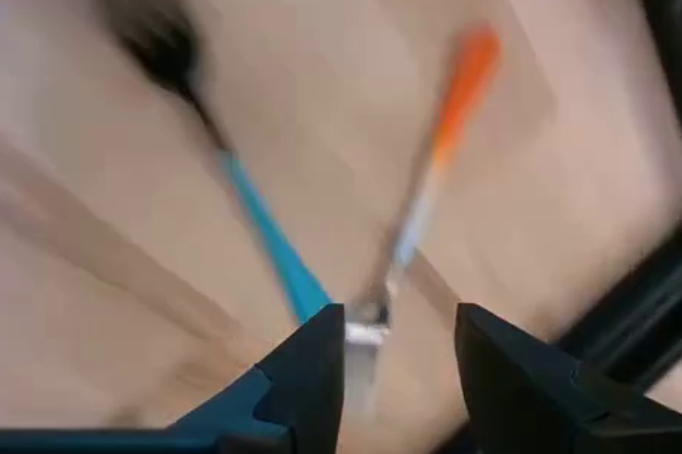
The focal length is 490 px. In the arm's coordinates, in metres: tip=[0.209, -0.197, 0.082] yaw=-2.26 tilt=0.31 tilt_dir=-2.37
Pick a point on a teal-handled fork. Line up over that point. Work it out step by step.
Teal-handled fork: at (263, 230)
Spot straight below the gripper: (321, 206)
Gap right in the image ≈ -0.023 m
Gap up in the image ≈ -0.007 m
Image right, in the arm's axes = (cos(yaw), sin(yaw)) = (cos(-2.26), sin(-2.26)) = (-0.636, -0.772)
Image up, in the arm's axes = (-sin(yaw), cos(yaw)) = (0.772, -0.636)
Move = gap right × image right + gap up × image up = -0.023 × (-0.636, -0.772) + (-0.007) × (0.772, -0.636) = (0.009, 0.022) m
Goal = tip + move = (0.209, -0.197) + (0.009, 0.022) = (0.218, -0.175) m
Distance to move = √(0.009² + 0.022²) = 0.024 m
Lined up to begin with (within 0.02 m)? 0.024 ≥ 0.02, so no
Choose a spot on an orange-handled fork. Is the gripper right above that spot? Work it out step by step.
Orange-handled fork: at (446, 114)
Spot straight below the gripper: (321, 206)
Gap right in the image ≈ 0.052 m
Gap up in the image ≈ 0.033 m
Image right, in the arm's axes = (cos(yaw), sin(yaw)) = (cos(-2.26), sin(-2.26)) = (-0.636, -0.772)
Image up, in the arm's axes = (-sin(yaw), cos(yaw)) = (0.772, -0.636)
Move = gap right × image right + gap up × image up = 0.052 × (-0.636, -0.772) + 0.033 × (0.772, -0.636) = (-0.008, -0.061) m
Goal = tip + move = (0.209, -0.197) + (-0.008, -0.061) = (0.201, -0.258) m
Distance to move = √((-0.008)² + (-0.061)²) = 0.062 m
Lined up (within 0.02 m)? 0.062 ≥ 0.02, so no
